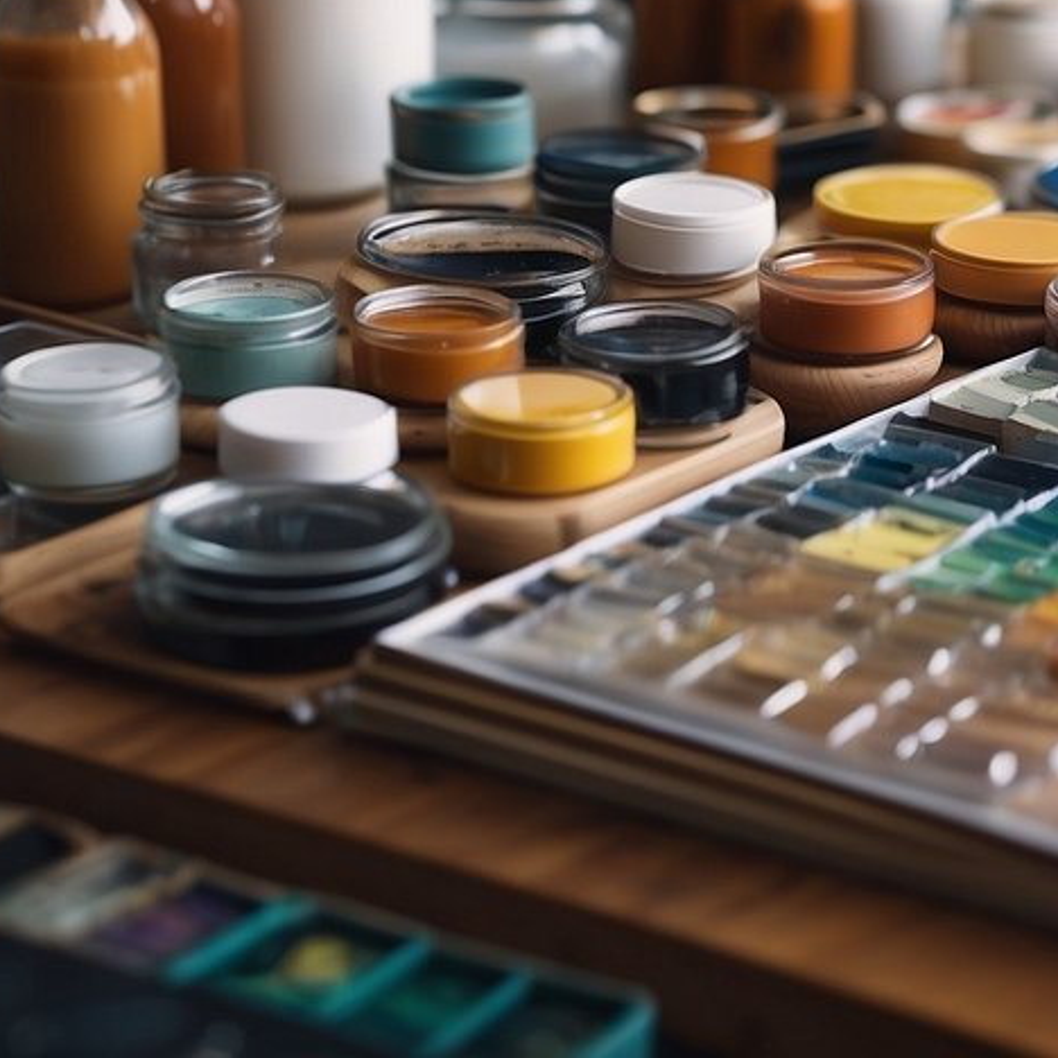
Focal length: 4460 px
<question>What's the real length of the small paint jar at (491,263), longest dimension?
1) 0.07 m
2) 0.15 m
3) 0.03 m
4) 0.33 m</question>
<answer>1</answer>
<question>What depth does the camera see the small paint jar at (491,263) at?
1) 2.75 m
2) 0.65 m
3) 5.66 m
4) 1.34 m</question>
<answer>4</answer>
<question>Find the depth of the paint palette tray at (975,686).
1) 1.12 m
2) 0.54 m
3) 0.13 m
4) 0.26 m</question>
<answer>1</answer>
<question>Depth to the clear glass jar at (536,19), please.
1) 3.20 m
2) 1.52 m</question>
<answer>2</answer>
